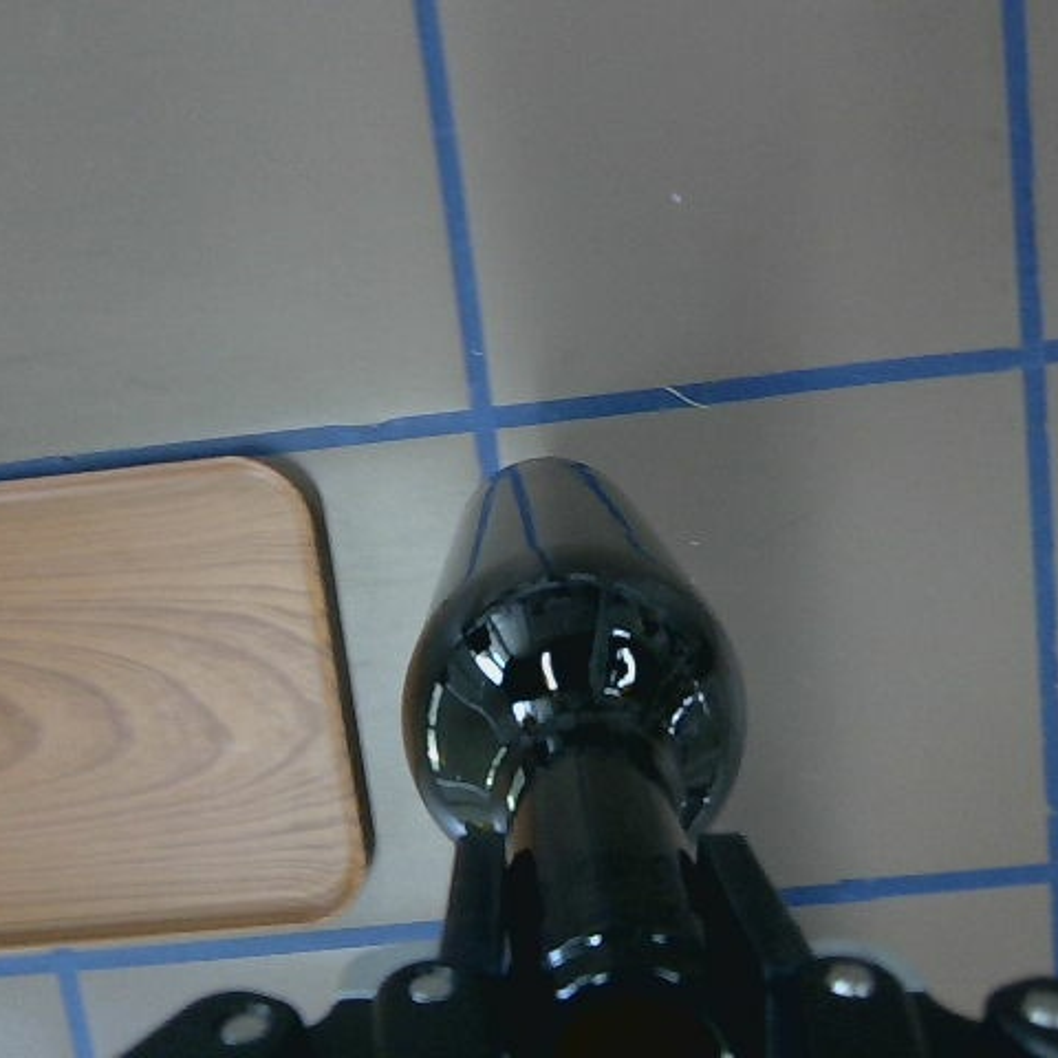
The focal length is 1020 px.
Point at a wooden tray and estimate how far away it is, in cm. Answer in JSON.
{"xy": [80, 726], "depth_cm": 48.7}
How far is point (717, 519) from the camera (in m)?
0.463
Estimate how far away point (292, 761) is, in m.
0.485
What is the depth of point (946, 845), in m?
0.481
